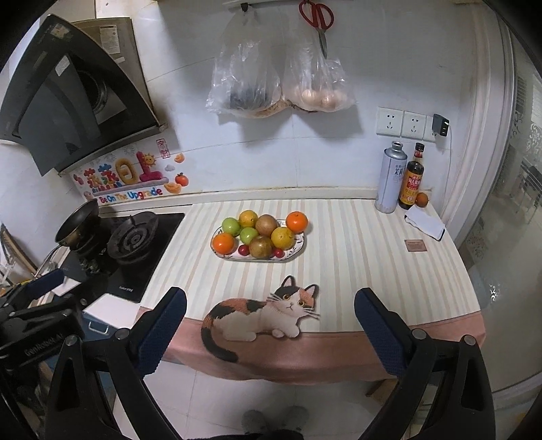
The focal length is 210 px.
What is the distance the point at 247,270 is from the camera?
22.13 inches

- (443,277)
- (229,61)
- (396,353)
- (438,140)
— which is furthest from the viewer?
(438,140)

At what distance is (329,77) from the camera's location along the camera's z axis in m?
0.379

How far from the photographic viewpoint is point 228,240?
580 mm

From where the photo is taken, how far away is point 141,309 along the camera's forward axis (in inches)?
19.42

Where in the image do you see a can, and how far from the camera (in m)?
[391,177], 0.552 m

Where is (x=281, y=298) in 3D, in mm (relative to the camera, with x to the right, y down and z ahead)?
(29, 164, 488)

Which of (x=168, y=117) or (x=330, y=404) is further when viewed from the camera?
(x=330, y=404)

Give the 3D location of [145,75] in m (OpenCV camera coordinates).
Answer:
(-0.403, -0.506, 0.449)

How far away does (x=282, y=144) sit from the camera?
0.625m

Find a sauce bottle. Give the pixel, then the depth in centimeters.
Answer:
(411, 181), 56.9 centimeters

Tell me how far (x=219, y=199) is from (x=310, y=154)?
1.272 ft

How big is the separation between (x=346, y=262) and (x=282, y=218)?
263 millimetres

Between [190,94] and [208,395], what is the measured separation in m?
1.410

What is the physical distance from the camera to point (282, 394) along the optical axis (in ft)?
2.835

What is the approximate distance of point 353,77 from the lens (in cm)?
43.2

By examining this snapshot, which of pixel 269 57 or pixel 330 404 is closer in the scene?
pixel 269 57

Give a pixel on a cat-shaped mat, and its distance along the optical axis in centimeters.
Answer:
(261, 312), 46.7 centimeters

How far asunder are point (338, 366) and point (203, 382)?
99.2 cm

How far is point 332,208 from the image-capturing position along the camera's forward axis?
0.699 meters

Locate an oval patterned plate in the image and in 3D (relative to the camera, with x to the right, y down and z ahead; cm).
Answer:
[299,248], at (8.1, 4.9, 55.6)
